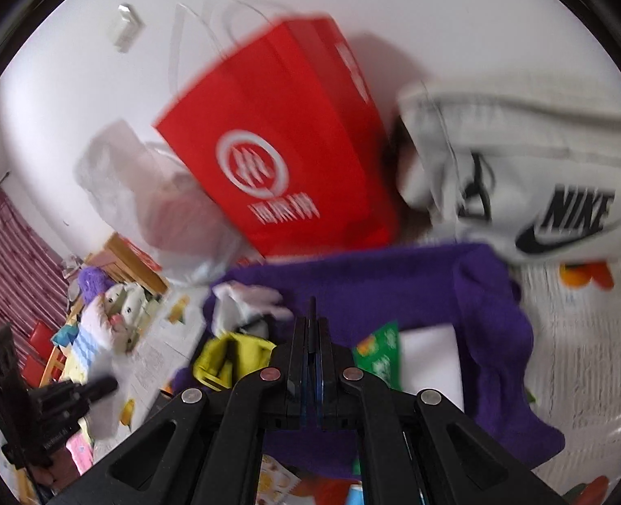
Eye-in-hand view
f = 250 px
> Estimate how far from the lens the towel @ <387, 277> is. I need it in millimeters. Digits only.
257
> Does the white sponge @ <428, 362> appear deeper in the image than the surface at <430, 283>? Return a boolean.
false
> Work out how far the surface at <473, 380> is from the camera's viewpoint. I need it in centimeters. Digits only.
13.9
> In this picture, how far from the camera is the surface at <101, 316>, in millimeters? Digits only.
881
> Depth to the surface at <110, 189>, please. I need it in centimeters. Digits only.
28.0
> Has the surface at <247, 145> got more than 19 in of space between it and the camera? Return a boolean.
false
